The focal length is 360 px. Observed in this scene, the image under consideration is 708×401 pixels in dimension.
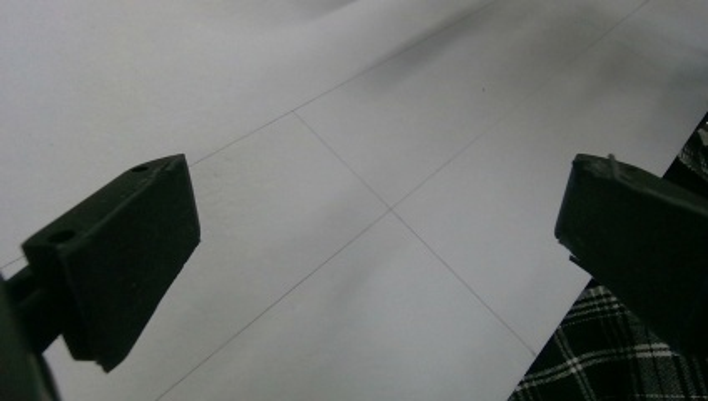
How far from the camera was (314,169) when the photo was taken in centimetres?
21.9

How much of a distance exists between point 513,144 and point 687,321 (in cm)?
21.0

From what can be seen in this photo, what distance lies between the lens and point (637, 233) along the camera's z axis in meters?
0.07

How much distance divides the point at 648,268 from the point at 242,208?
0.18 meters

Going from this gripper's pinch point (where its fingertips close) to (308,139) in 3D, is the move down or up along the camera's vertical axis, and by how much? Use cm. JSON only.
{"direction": "up", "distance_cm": 3.4}

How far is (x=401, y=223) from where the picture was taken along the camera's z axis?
21.1cm

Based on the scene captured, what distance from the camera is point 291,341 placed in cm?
17.0

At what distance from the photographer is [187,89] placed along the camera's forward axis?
0.23m

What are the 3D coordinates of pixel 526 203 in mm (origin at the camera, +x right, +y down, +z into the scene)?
(111, 1, 233)

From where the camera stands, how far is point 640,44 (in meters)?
0.35

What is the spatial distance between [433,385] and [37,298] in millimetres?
162

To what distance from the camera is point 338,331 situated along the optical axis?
17.6 centimetres

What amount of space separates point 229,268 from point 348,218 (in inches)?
2.70

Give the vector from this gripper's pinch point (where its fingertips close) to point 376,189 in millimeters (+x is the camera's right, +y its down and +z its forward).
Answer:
(9, -2, 111)

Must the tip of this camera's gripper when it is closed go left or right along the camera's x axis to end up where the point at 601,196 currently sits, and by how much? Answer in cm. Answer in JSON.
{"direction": "right", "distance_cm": 4.7}

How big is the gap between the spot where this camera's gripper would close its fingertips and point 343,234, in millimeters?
97

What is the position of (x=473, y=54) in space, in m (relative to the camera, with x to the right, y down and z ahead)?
(0.098, -0.120, 0.297)

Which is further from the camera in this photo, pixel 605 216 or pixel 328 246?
pixel 328 246

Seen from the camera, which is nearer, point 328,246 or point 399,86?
point 328,246

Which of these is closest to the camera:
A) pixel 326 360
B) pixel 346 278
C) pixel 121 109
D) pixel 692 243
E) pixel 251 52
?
pixel 692 243

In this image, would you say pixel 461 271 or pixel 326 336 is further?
pixel 461 271

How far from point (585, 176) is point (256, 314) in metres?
0.15

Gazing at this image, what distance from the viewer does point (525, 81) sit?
29.1 centimetres

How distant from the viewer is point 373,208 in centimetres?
21.3

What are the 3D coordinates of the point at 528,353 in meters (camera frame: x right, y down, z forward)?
(0.090, 0.079, 0.186)

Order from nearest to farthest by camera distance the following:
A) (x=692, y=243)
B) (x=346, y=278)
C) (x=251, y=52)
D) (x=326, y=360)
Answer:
(x=692, y=243), (x=326, y=360), (x=346, y=278), (x=251, y=52)

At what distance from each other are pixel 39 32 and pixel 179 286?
204mm
